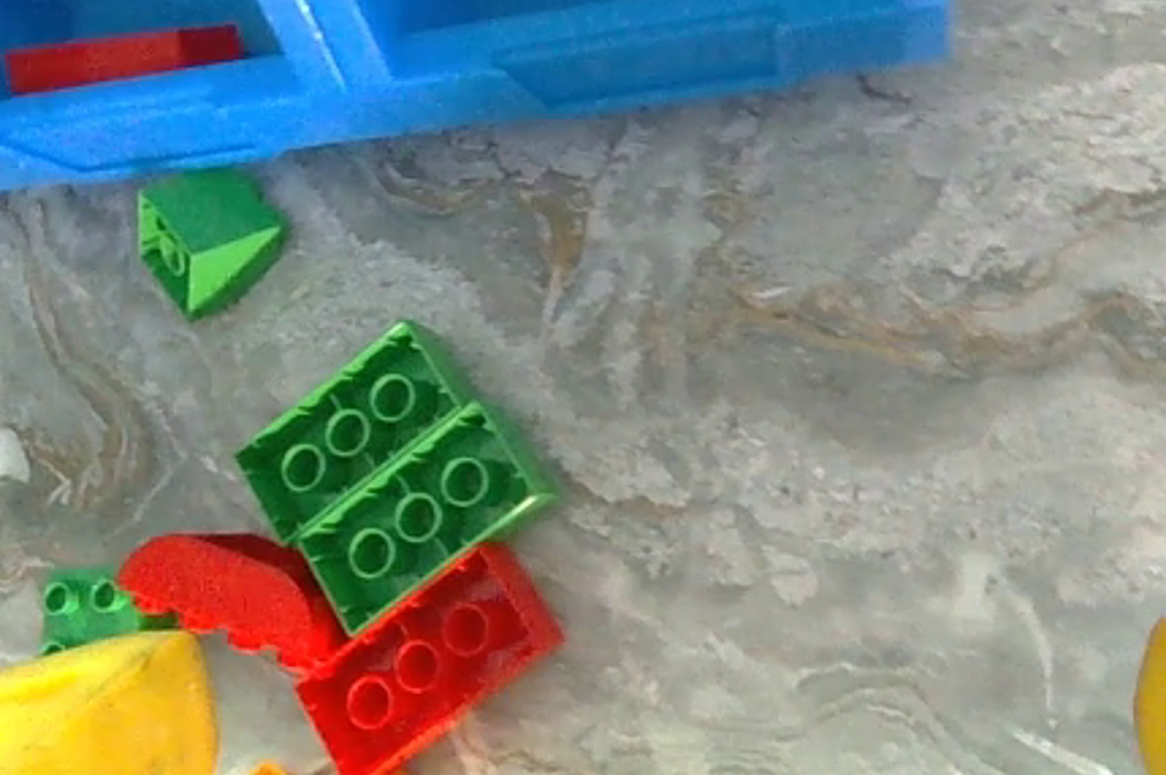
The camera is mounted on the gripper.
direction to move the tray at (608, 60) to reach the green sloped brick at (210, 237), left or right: left
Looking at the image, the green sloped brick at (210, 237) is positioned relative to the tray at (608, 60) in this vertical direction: down.
